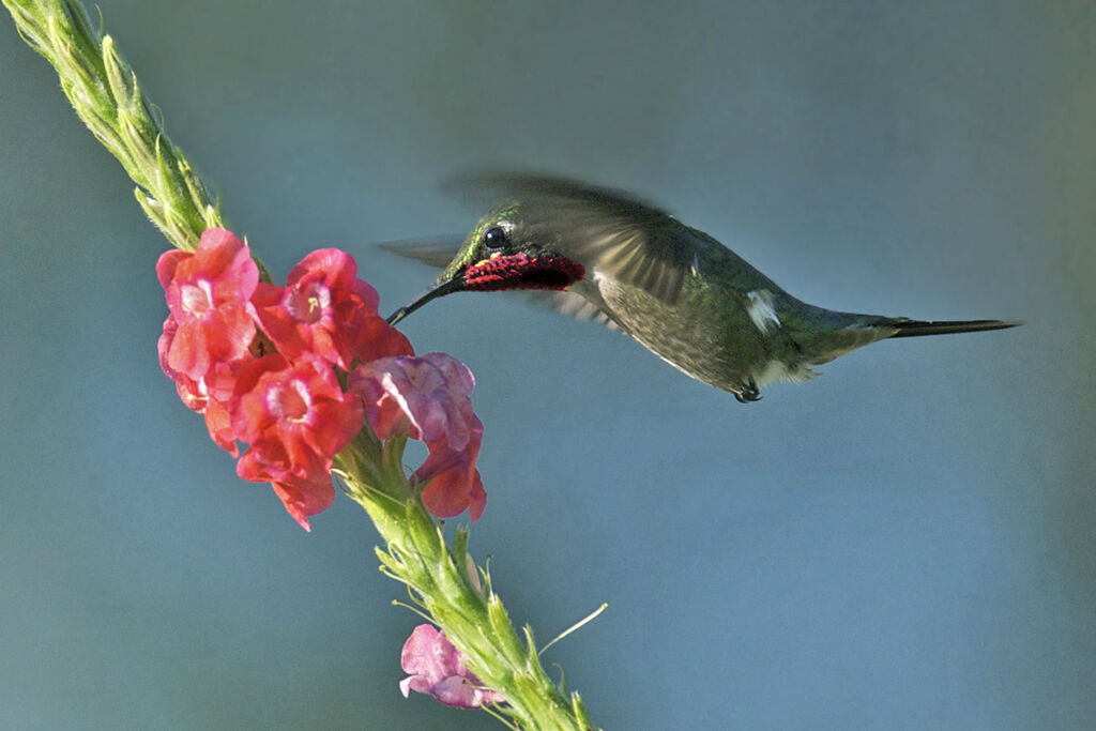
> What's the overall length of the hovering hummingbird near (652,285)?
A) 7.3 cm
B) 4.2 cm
A)
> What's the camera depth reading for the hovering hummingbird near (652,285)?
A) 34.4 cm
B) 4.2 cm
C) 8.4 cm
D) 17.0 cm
D)
